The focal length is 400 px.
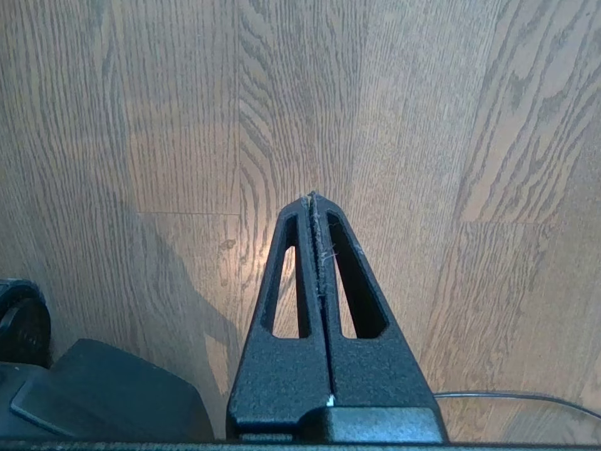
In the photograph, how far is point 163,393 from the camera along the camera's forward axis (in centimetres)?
47.6

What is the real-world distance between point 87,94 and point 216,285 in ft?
0.858

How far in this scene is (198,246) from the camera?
48.2cm

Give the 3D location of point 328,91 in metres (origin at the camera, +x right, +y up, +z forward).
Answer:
(0.028, 0.137, 0.416)

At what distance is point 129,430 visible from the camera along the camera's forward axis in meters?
0.364

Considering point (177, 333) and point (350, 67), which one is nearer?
point (350, 67)

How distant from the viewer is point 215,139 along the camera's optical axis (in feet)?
1.417

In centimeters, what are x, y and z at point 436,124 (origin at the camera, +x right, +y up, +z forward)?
(14.1, 10.5, 43.3)

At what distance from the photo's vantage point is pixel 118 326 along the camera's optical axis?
525 millimetres

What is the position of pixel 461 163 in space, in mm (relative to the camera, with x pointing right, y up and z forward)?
(175, 68, 450)

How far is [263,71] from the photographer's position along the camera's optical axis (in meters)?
0.406

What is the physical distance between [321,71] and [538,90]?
0.730ft

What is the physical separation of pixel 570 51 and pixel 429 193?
188mm

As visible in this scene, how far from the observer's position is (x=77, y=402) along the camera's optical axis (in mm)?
339

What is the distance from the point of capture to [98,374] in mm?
440

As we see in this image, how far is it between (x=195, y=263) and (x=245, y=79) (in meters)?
0.224

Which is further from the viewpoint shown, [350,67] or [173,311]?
[173,311]

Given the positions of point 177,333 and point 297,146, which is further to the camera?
point 177,333

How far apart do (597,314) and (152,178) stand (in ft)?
1.926

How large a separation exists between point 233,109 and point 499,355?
0.473m

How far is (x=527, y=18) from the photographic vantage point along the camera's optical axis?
39.7 cm
